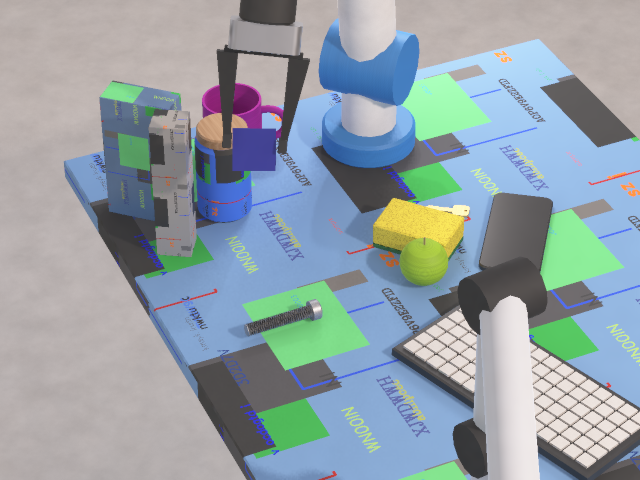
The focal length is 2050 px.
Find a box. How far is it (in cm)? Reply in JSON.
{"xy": [131, 144], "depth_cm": 256.4}
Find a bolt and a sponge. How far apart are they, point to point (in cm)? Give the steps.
Bolt: at (285, 318), depth ≈ 244.8 cm
Sponge: at (416, 225), depth ≈ 256.0 cm
Difference in the image plane ≈ 19.7 cm
Depth difference = 256.0 - 244.8 = 11.2 cm
Total distance = √(difference in the image plane² + depth difference²) = √(19.7² + 11.2²) = 22.7 cm
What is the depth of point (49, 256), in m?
3.93
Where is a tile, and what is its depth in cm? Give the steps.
Pixel: (254, 149)
Opposite edges: (233, 149), (275, 149)
Apparent span = 275 - 233 = 42 px
True span ≈ 4.9 cm
Depth = focal length · true span / apparent span = 2050 · 4.9 / 42 = 239.2 cm
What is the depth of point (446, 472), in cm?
226.6
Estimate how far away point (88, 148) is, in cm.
420.9
